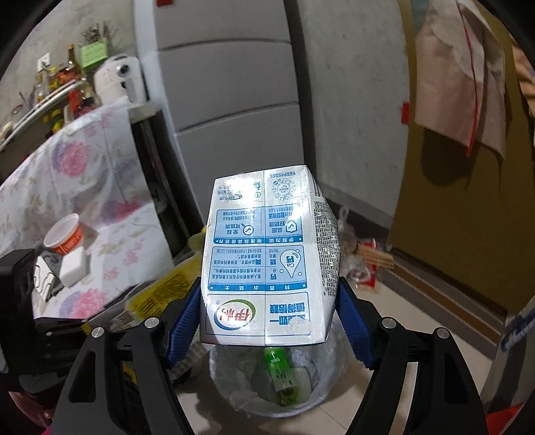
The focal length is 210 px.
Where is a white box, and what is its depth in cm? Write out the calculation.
Location: (272, 257)
Edge pixels: (203, 254), (340, 257)
Apparent size = sqrt((340 - 203)^2 + (257 - 254)^2) = 137 px
True size: about 7.7 cm
Depth = focal length * true size / apparent size = 210 * 7.7 / 137 = 11.8 cm
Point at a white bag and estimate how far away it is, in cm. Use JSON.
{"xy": [236, 378], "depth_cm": 38.4}
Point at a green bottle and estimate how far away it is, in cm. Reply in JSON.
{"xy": [287, 388], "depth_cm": 43.4}
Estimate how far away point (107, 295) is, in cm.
24.5
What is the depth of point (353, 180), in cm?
80.8
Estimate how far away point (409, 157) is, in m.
0.51
